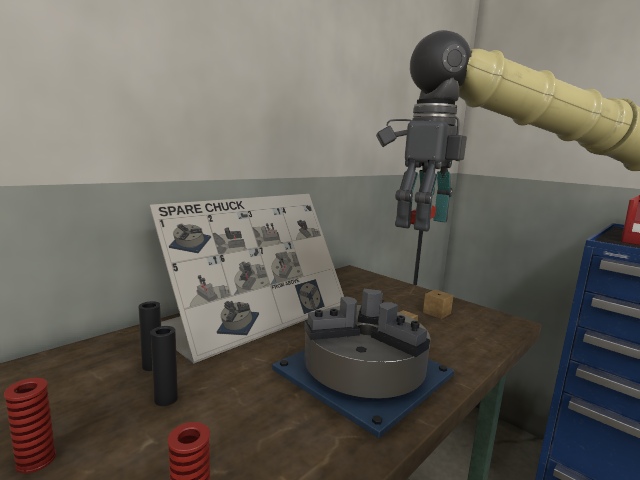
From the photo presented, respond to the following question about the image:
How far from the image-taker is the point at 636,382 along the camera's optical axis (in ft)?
3.512

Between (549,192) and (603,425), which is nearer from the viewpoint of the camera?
(603,425)

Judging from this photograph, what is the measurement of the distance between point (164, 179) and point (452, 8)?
1.316 m

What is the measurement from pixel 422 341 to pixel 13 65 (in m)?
0.767

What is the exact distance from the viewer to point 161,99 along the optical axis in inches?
30.86

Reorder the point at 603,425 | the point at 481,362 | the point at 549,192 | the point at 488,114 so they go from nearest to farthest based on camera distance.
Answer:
the point at 481,362 → the point at 603,425 → the point at 549,192 → the point at 488,114

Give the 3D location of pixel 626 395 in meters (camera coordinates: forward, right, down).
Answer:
(1.087, 0.849, 0.431)

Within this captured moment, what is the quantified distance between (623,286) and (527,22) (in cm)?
108.4

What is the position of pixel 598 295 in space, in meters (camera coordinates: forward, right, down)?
(1.101, 0.781, 0.156)

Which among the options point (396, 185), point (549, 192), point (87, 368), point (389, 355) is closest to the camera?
point (389, 355)

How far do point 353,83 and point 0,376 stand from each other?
1.076 m

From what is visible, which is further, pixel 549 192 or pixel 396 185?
pixel 549 192

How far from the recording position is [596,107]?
0.605 m

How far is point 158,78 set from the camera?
77.2 cm

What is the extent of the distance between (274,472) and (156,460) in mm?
147

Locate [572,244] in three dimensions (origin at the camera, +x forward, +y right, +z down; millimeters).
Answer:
(1528, 983, 18)

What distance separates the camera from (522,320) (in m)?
0.957

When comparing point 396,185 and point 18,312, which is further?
point 396,185

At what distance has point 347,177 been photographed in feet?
4.091

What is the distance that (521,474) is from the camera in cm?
151.1

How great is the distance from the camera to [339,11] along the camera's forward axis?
1083 millimetres

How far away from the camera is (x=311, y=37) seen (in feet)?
3.379

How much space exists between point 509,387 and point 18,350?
182.1 cm
